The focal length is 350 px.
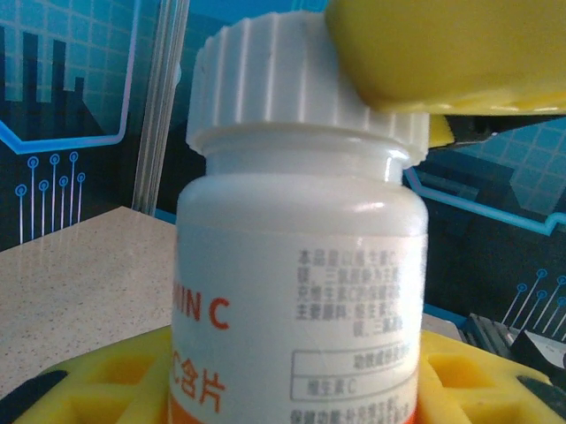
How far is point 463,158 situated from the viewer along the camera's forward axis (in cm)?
61.5

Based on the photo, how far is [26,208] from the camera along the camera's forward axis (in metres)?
0.503

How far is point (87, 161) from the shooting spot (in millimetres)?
591

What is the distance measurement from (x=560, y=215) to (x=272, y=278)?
0.745 m

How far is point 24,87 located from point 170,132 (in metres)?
0.303

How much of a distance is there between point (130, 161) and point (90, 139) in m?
0.128

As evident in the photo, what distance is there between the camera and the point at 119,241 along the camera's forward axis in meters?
0.596

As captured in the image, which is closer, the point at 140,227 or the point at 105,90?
the point at 105,90

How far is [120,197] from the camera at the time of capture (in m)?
0.716

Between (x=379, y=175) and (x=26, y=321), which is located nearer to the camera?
(x=379, y=175)

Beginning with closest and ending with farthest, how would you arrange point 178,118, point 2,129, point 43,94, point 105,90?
1. point 2,129
2. point 43,94
3. point 105,90
4. point 178,118

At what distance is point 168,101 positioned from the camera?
2.293ft

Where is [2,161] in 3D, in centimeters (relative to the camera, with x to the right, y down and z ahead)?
(-36.9, -6.6, 44.7)

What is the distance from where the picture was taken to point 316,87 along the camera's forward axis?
0.165 feet

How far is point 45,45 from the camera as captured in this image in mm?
452

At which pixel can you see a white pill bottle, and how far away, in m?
(301, 266), 0.049 m

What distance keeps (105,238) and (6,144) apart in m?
0.206

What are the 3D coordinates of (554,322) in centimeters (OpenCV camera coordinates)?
(51.9, 21.3, 65.1)
